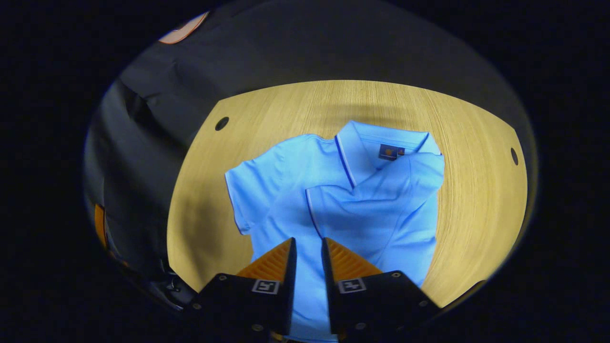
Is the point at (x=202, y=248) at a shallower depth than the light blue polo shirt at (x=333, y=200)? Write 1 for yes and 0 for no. 0
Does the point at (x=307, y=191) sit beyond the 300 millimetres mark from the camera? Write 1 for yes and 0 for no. 0
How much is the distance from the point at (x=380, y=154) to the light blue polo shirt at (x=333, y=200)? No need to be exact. 11 centimetres
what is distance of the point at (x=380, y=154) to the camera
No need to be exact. 21 centimetres
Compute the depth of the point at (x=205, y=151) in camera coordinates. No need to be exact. 36 centimetres
